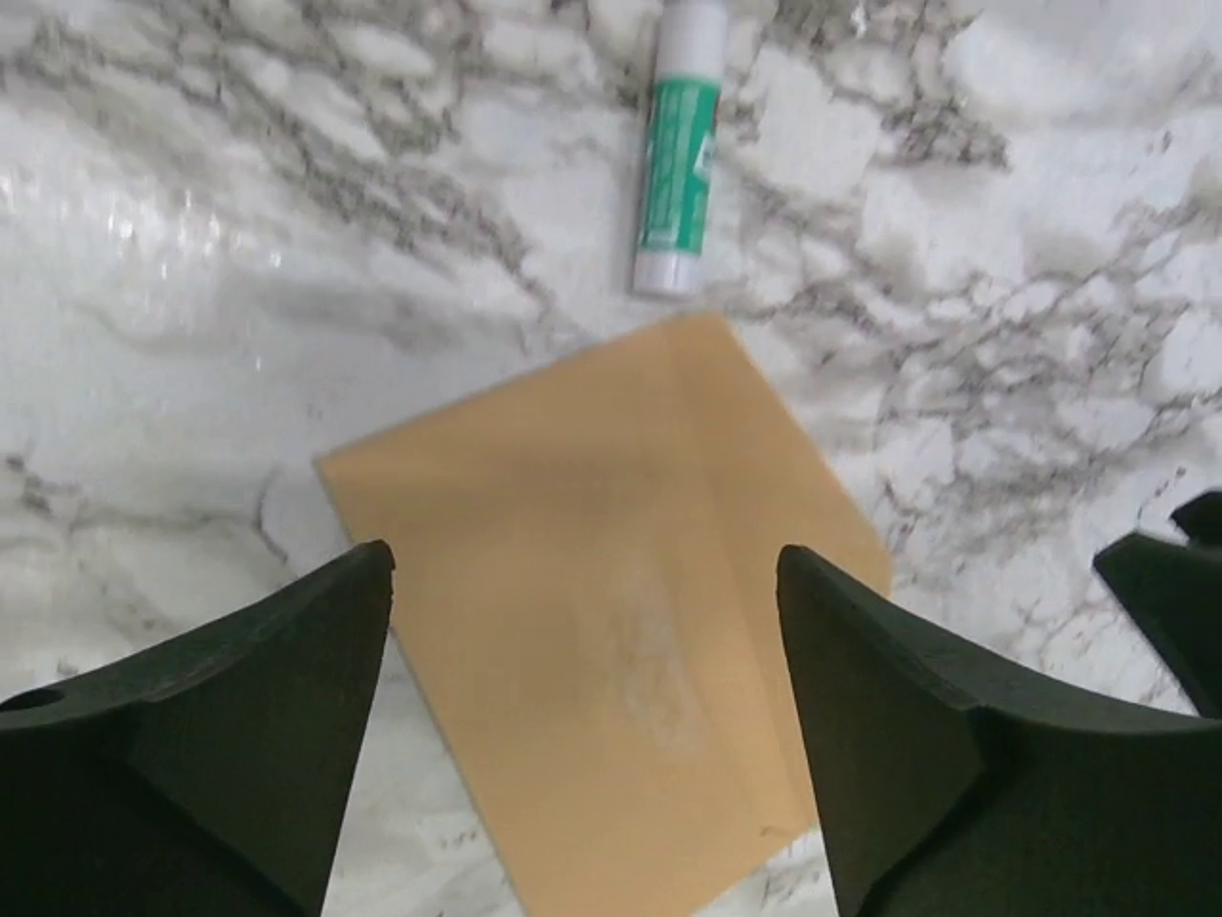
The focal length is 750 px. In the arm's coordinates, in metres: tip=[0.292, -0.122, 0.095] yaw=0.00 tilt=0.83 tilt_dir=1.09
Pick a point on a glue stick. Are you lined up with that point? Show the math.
Glue stick: at (694, 33)
Going straight down, the gripper lands at: (471, 492)
Gap right in the picture ≈ 0.065 m
Gap up in the picture ≈ 0.130 m
Picture right, in the arm's axes = (cos(yaw), sin(yaw)) = (cos(0.00), sin(0.00)) = (1.000, 0.000)
Picture up, in the arm's axes = (-sin(yaw), cos(yaw)) = (0.000, 1.000)
Move = gap right × picture right + gap up × picture up = 0.065 × (1.000, 0.000) + 0.130 × (0.000, 1.000) = (0.065, 0.130) m
Goal = tip + move = (0.292, -0.122) + (0.065, 0.130) = (0.357, 0.008) m
Length of the move = √(0.065² + 0.130²) = 0.145 m
Lined up (within 0.02 m)? 0.145 ≥ 0.02, so no
